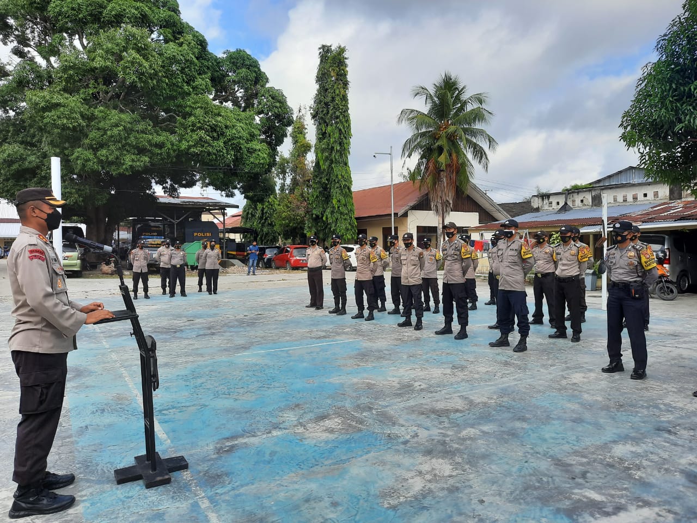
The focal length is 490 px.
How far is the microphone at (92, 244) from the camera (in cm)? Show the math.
Opposite edges: (65, 235), (114, 252)
Real size across the line of sight ~ 33.7 cm
Apparent size = sqrt((114 - 65)**2 + (252 - 235)**2) = 52 px
Distance from the camera = focal length * real size / apparent size = 490 * 33.7 / 52 = 317.6 cm
